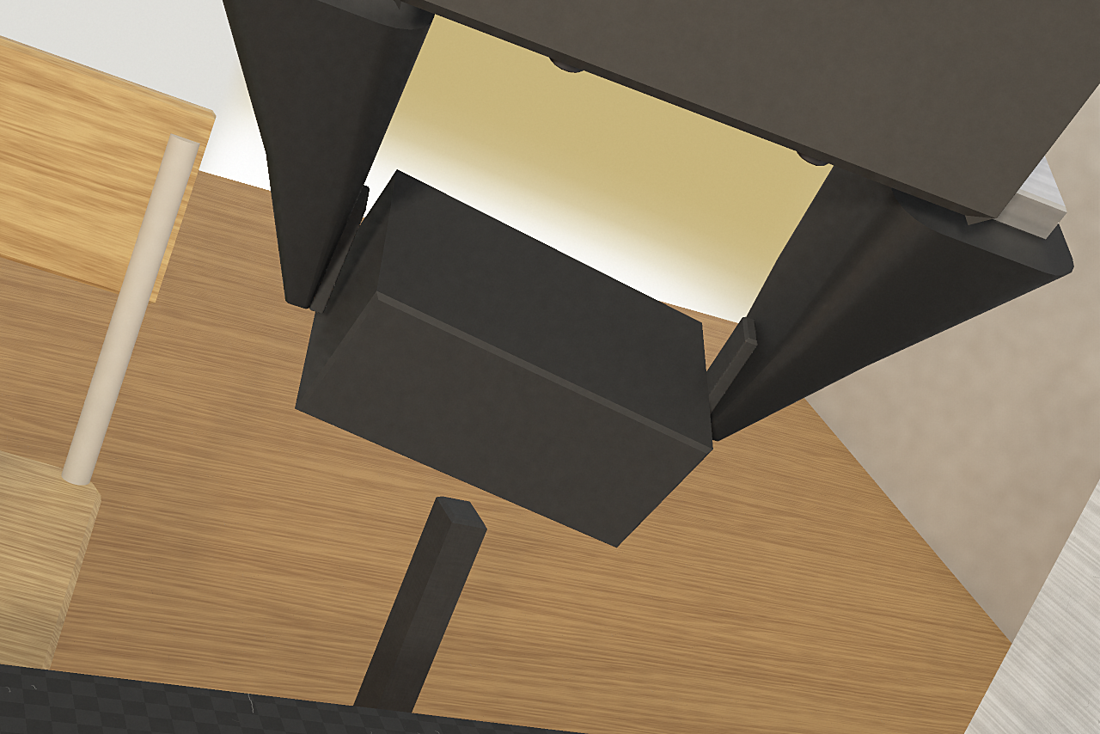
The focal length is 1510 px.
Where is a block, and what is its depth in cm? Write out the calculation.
Location: (508, 364)
Edge pixels: (336, 283), (697, 465)
Apparent span = √((697 − 336)² + (465 − 283)²) = 404 px
Physical span ≈ 6.2 cm
Depth = focal length × physical span / apparent span = 1510 × 6.2 / 404 = 23.2 cm
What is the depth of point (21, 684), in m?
0.748
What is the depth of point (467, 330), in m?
0.216
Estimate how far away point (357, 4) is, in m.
0.183
